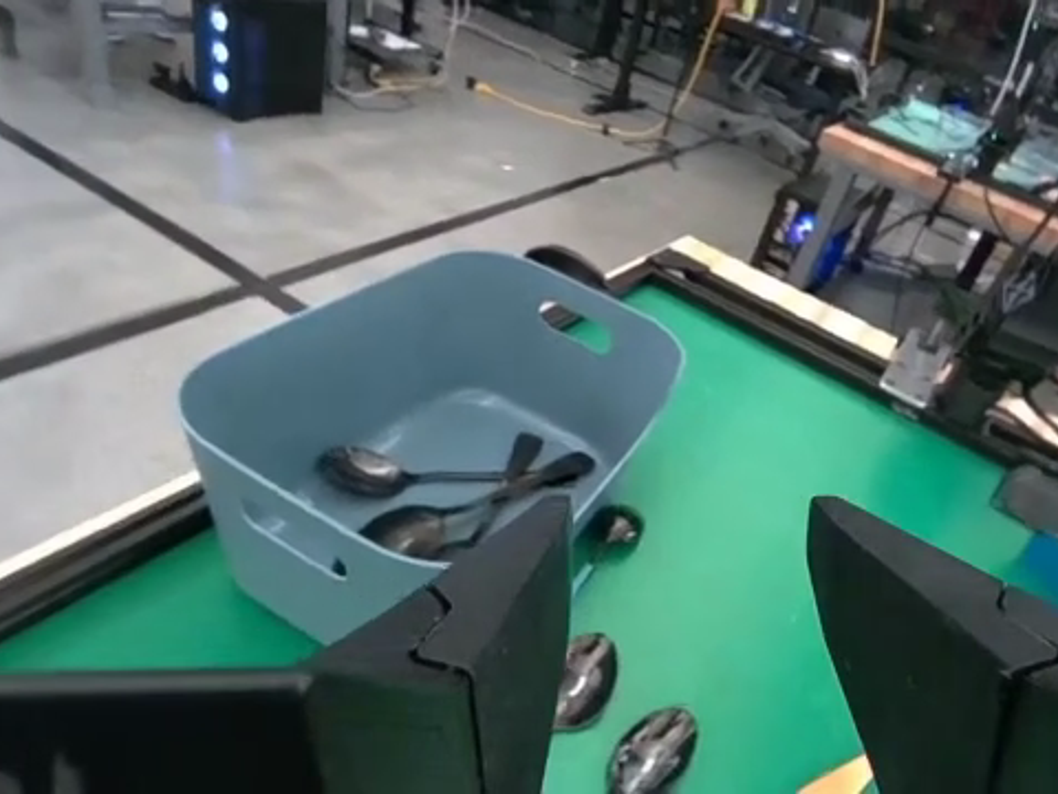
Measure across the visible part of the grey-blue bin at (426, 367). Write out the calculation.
Physical size ≈ 28.6 cm
Edges: (216, 524), (652, 322)
Size in pixels = √((652 − 216)² + (524 − 322)²) = 481 px
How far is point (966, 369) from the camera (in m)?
0.70
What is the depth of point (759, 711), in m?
0.41
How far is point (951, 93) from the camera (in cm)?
382.1
